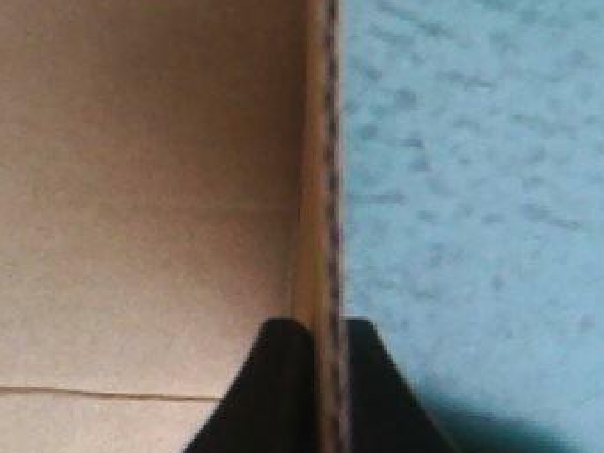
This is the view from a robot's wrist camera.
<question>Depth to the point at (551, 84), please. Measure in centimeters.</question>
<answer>18.4 centimeters</answer>
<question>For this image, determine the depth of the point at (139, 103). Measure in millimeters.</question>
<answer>159 millimeters</answer>
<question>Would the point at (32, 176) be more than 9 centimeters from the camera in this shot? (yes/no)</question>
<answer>yes</answer>
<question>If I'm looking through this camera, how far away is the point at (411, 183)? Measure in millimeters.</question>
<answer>182 millimeters</answer>
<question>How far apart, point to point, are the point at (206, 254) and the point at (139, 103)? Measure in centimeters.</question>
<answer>3.3 centimeters</answer>
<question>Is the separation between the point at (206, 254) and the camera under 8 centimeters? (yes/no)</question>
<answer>no</answer>
